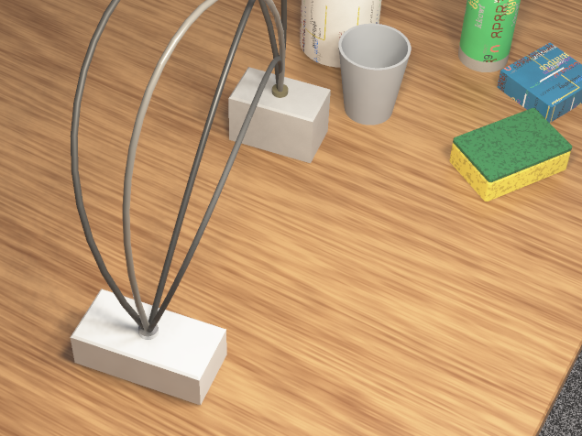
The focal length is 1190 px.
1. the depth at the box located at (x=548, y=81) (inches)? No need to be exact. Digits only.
50
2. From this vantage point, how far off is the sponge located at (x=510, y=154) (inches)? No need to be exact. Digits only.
47
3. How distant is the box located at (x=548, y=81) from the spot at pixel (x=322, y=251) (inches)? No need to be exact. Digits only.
13
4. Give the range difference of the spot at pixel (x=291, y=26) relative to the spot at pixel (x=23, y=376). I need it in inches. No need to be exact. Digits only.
13
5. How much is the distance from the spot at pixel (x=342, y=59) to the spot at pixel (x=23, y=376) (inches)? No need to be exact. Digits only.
18
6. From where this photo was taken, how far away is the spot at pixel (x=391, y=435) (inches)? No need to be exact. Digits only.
39
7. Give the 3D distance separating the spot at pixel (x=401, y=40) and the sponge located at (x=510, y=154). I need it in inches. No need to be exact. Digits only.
6
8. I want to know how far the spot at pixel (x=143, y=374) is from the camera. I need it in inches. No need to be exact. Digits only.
40
